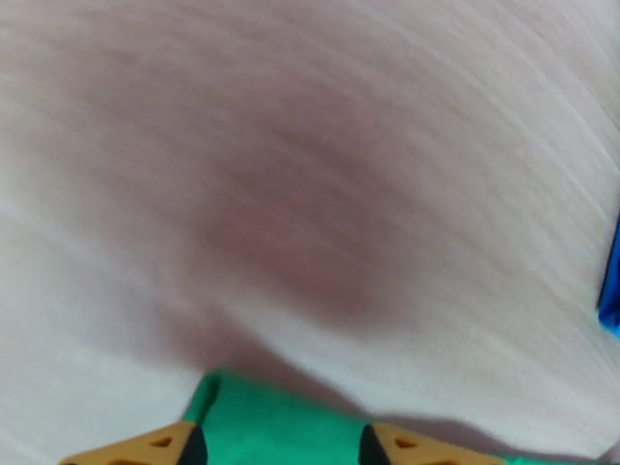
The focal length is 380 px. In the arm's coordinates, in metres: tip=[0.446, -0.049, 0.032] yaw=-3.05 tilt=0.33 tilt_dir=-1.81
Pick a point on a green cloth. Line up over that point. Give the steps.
Green cloth: at (282, 453)
Where the gripper would land: (277, 396)
Gap right in the image ≈ 0.002 m
Gap up in the image ≈ -0.025 m
Image right, in the arm's axes = (cos(yaw), sin(yaw)) = (cos(-3.05), sin(-3.05)) = (-0.996, -0.091)
Image up, in the arm's axes = (-sin(yaw), cos(yaw)) = (0.091, -0.996)
Move = gap right · image right + gap up · image up = 0.002 · (-0.996, -0.091) + (-0.025) · (0.091, -0.996) = (-0.004, 0.025) m
Goal = tip + move = (0.446, -0.049) + (-0.004, 0.025) = (0.442, -0.024) m
Distance to move = √((-0.004)² + 0.025²) = 0.025 m
Already lined up (within 0.02 m)? 0.025 ≥ 0.02, so no
